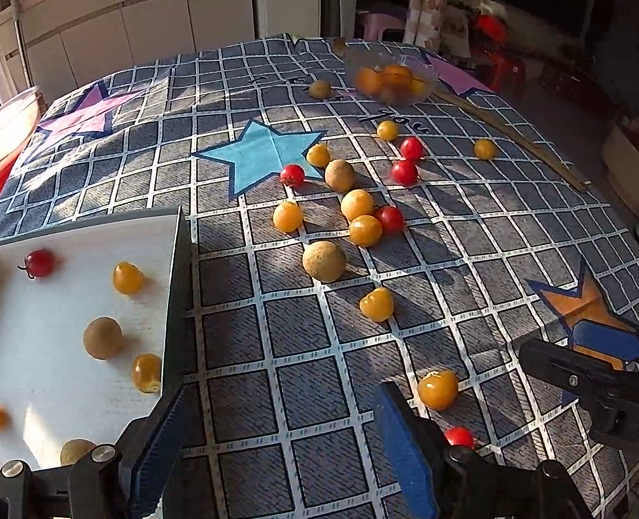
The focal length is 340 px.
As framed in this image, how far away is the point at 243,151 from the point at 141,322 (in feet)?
0.63

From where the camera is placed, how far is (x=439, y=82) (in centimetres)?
47.2

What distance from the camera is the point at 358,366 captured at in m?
0.18

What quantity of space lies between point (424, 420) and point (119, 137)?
0.38m

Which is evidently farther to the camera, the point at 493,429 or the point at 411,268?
the point at 411,268

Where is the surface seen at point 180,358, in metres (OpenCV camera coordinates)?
(-0.078, 0.055, 0.171)

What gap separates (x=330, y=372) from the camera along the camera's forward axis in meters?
0.18

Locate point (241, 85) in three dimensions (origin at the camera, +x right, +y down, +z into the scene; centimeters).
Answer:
(-10.1, -24.7, 41.6)

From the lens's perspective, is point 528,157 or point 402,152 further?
point 528,157

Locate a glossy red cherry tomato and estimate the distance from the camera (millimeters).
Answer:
(39, 263), 194 millimeters

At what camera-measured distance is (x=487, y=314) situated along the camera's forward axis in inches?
8.30

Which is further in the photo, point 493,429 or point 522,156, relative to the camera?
point 522,156

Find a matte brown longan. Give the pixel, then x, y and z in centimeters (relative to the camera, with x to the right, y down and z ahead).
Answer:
[101,337], at (-12.3, 4.2, 15.7)

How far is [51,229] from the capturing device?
194 mm

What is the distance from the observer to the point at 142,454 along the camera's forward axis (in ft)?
0.21

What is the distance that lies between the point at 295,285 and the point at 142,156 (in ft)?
0.74

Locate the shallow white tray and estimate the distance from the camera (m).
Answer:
[24, 363], 0.155 m

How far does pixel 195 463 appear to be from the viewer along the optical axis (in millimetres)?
141

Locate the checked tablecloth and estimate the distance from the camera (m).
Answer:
(334, 418), 0.164 m

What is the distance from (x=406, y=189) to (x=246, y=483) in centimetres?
25.3

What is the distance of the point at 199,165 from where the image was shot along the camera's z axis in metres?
0.29
